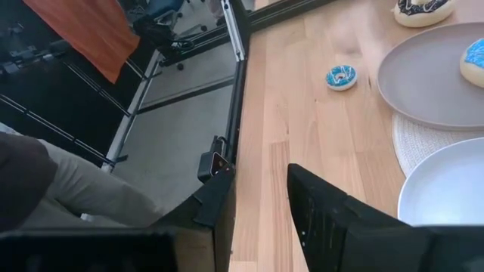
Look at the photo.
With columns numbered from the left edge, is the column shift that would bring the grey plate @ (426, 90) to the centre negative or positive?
Negative
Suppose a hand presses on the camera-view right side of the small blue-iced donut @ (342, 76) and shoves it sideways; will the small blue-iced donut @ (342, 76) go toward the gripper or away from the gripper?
Toward the gripper
